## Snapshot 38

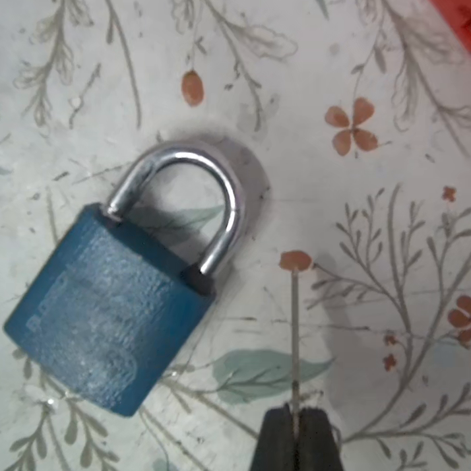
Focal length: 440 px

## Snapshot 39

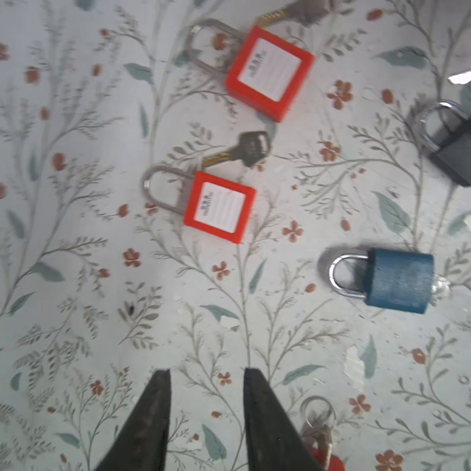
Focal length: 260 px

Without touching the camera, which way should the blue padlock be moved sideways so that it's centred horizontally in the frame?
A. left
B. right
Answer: A. left
